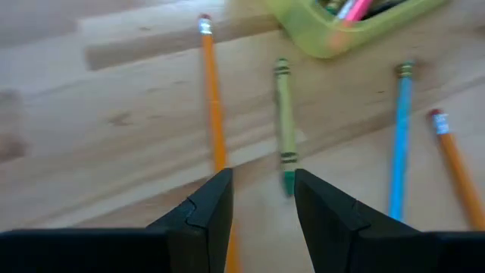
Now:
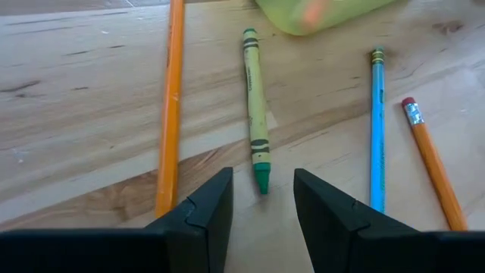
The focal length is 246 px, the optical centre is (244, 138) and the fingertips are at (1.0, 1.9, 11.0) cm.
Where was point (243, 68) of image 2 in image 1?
[276, 93]
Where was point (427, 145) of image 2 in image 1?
[453, 153]
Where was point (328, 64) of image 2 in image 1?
[356, 81]
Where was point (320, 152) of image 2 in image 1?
[343, 161]
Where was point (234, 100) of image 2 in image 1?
[269, 119]
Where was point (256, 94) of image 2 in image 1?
[286, 114]
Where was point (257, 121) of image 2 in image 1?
[286, 137]
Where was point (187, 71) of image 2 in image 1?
[228, 99]
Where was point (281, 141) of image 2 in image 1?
[308, 152]
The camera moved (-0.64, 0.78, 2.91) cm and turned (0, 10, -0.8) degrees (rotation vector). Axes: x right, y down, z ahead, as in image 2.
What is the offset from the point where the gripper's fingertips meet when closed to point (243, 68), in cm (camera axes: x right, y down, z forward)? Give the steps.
Match in image 1: (276, 93)
Lens distortion: small
With the camera's turn undone = (276, 93) rotated by (0, -10, 0.8) degrees = (233, 93)
Shift in y = 93 - 68 = 25 px
Pixels from centre = 93 - 138 = -45 px
Depth = (focal length · move down - pixels from centre · move ahead) / shift = (246 · 0.78 - (-45) · 2.91) / 25 = (191.88 - (-130.95)) / 25 = 322.83 / 25 = 12.9 cm
Right of the camera = (x - centre x) · depth / focal length = (243 - 244) · 12.9 / 246 = -0.1 cm
Down from the camera = (y - centre y) · depth / focal length = (68 - 138) · 12.9 / 246 = -3.7 cm
Offset = (right, down, depth) - fingertips = (-0.1, -3.7, 12.9) - (1.0, 1.9, 11.0) = (-1.1, -5.6, 1.9) cm
Between the fingers? no
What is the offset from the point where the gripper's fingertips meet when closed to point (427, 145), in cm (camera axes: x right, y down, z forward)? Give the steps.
Match in image 1: (453, 153)
Lens distortion: small
With the camera's turn undone = (453, 153) rotated by (0, -10, 0.8) degrees = (388, 154)
Shift in x = 388 - 427 = -39 px
Pixels from centre = 388 - 244 = 144 px
Depth = (focal length · move right - pixels from centre · move ahead) / shift = (246 · (-0.64) - 144 · 2.91) / (-39) = (-157.44 - 419.04) / (-39) = -576.48 / (-39) = 14.8 cm
Right of the camera ≈ 11.2 cm
Down from the camera ≈ 0.5 cm
Offset = (right, down, depth) - fingertips = (11.2, 0.5, 14.8) - (1.0, 1.9, 11.0) = (10.2, -1.4, 3.8) cm
Between the fingers? no
